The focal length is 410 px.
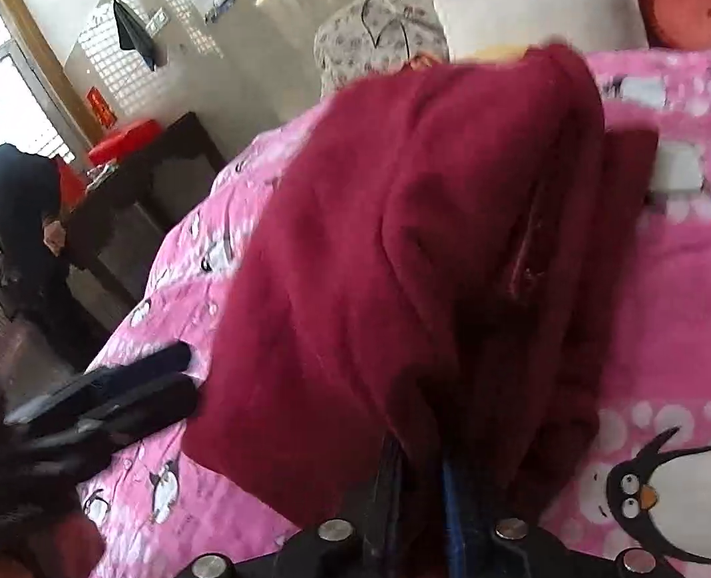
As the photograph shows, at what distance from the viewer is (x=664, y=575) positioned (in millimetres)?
47

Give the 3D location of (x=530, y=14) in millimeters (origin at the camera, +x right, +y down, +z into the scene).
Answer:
(280, -501, 561)

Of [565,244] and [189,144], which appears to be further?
[189,144]

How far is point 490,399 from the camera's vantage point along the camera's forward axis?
11.9 cm

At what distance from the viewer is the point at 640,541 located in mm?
82

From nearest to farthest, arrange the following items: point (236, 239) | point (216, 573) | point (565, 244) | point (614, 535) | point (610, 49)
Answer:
1. point (216, 573)
2. point (614, 535)
3. point (565, 244)
4. point (236, 239)
5. point (610, 49)

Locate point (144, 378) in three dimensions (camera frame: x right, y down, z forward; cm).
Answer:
(-11.5, 4.3, 19.7)

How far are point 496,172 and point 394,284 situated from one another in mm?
54

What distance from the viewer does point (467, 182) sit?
0.429ft

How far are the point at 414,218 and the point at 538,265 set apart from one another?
0.140 ft

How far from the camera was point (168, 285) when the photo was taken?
0.430m

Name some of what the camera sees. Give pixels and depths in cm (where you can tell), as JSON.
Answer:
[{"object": "red garment", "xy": [411, 247], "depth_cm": 12.2}, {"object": "person", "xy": [12, 220]}]

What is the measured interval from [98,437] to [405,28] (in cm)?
96.1

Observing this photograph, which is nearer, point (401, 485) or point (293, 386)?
point (401, 485)

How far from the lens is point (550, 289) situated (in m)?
0.121

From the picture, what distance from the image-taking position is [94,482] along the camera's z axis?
28.5 centimetres

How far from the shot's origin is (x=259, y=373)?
146mm

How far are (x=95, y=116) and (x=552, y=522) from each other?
270.7cm
